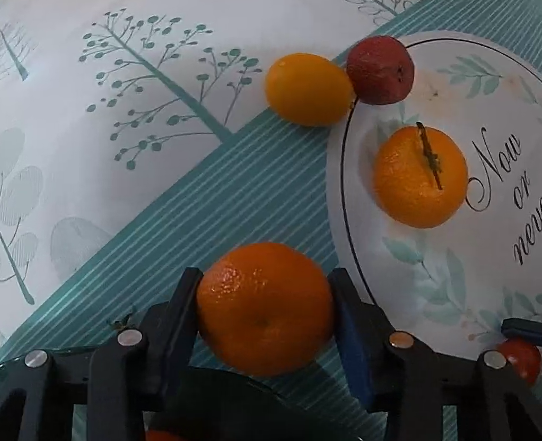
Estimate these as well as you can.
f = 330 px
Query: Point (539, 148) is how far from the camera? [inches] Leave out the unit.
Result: 5.5
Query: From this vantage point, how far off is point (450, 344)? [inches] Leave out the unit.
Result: 4.9
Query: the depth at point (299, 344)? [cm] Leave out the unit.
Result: 9.6
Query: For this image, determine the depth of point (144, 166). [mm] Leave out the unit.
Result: 139
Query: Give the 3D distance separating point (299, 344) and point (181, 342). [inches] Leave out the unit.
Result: 1.4
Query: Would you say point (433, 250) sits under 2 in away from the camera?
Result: no
